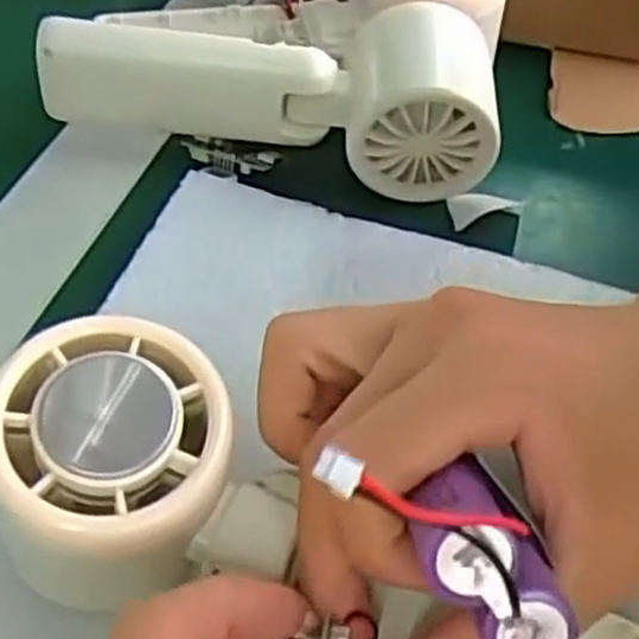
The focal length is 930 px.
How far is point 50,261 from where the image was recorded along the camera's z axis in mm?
341

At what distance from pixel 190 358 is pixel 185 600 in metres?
0.059

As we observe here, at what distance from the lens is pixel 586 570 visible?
0.202 m

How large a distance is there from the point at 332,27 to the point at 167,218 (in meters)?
0.111

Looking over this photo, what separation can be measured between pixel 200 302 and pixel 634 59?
235 millimetres

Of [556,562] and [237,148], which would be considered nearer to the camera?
[556,562]

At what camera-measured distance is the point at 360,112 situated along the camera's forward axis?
0.325m

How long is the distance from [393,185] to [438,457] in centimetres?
17.3

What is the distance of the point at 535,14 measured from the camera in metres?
0.401

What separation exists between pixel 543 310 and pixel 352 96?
0.136 metres

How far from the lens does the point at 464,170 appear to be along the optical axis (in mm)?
336

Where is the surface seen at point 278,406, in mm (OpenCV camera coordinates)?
(-10, 21, 229)

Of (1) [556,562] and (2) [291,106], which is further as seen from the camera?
(2) [291,106]

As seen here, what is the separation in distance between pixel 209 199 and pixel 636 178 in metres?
0.176

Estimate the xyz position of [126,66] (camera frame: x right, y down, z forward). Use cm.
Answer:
(-6.9, -9.0, 32.6)

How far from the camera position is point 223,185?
0.338 metres

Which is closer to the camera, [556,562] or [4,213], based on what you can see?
[556,562]

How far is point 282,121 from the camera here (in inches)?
13.40

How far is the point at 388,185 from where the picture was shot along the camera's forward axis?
1.133 ft

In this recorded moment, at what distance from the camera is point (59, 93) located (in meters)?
0.335

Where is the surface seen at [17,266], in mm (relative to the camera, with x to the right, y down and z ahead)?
(-108, -20, 334)
